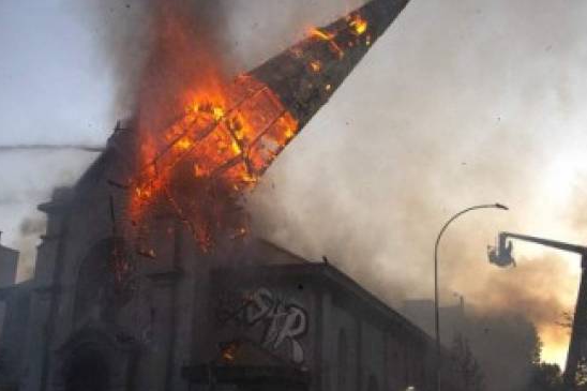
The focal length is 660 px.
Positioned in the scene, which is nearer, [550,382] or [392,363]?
[392,363]

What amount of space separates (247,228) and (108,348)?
25.9 ft

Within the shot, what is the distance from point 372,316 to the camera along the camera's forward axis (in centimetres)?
3752

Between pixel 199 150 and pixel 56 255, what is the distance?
10285 mm

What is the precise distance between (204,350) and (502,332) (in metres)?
52.3

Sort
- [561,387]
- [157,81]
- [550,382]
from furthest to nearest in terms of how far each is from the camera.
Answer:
1. [550,382]
2. [561,387]
3. [157,81]

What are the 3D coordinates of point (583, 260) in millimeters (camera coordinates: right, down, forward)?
(17586, 4125, 43527)

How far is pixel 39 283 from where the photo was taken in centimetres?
3018

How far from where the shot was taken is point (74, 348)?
2723 cm

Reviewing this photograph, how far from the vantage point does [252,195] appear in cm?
2910

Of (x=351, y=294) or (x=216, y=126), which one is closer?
(x=216, y=126)

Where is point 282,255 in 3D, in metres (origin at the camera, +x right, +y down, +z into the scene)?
(-0.56, 2.77, 30.46)

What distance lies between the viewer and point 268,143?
25.9 m

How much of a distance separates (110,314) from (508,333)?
176ft

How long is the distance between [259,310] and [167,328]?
407cm

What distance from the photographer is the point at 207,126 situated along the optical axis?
24647mm

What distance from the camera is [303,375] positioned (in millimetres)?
25994

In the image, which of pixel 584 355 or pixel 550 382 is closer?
pixel 584 355

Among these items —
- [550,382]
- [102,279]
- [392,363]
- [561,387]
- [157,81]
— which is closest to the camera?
[157,81]

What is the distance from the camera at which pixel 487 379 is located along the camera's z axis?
7325 cm

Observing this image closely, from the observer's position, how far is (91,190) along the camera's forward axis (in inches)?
1202

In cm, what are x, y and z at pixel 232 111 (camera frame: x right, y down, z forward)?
(-230, -312, 2481)

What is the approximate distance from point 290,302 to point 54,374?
11.0 metres
